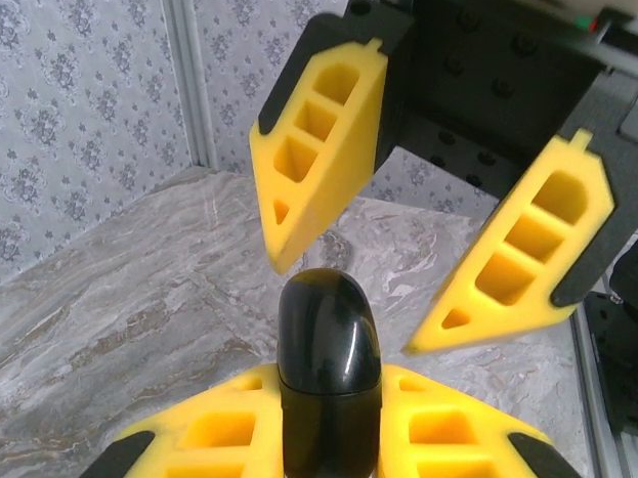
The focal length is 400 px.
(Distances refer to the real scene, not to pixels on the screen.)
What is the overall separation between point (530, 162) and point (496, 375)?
0.354 metres

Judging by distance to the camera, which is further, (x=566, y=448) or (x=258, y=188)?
(x=566, y=448)

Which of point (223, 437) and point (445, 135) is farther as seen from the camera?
point (445, 135)

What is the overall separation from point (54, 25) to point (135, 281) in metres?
0.379

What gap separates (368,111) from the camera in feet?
0.370

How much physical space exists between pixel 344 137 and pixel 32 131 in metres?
0.625

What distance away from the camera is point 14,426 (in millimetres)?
375

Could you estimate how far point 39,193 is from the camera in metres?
0.588

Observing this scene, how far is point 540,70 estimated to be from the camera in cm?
10.6

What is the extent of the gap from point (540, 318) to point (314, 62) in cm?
8.6

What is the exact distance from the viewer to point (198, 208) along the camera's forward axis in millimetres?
712

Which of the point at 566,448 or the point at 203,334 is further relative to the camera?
the point at 203,334

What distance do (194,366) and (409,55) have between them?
1.306 feet

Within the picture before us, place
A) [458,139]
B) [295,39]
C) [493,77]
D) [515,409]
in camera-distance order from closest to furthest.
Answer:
[493,77], [458,139], [515,409], [295,39]

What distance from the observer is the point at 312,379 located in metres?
0.070

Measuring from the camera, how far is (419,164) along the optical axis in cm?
74.4

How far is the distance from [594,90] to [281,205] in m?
0.081

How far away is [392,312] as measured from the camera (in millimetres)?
498

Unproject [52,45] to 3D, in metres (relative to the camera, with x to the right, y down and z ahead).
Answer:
(-0.375, -0.273, 0.566)

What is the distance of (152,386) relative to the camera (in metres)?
0.411

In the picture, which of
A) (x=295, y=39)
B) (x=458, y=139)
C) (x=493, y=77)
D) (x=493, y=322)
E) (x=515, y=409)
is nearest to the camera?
(x=493, y=322)

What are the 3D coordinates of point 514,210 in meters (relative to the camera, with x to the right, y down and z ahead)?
(0.046, -0.007, 0.093)

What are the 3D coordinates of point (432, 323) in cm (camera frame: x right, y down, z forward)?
(2.7, 2.0, 9.5)
